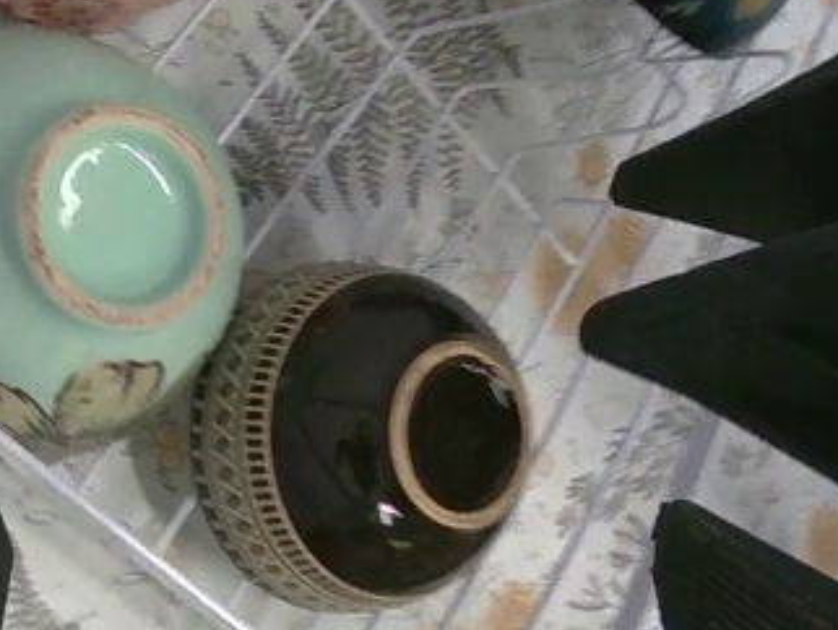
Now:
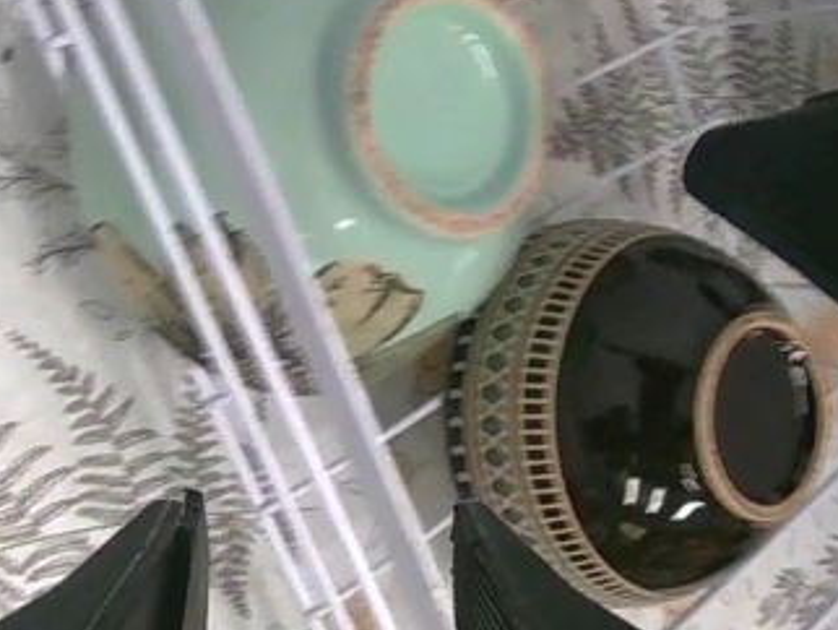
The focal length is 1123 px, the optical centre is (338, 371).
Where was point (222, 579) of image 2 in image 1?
out of view
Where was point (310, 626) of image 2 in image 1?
out of view
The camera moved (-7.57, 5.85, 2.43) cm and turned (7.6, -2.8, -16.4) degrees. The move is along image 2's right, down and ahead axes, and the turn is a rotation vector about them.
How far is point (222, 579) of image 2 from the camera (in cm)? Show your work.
In image 1: out of view, so can't triangulate
Depth by eye ≈ 29.5 cm
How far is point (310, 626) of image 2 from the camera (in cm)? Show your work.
In image 1: out of view, so can't triangulate
Depth by eye ≈ 31.0 cm
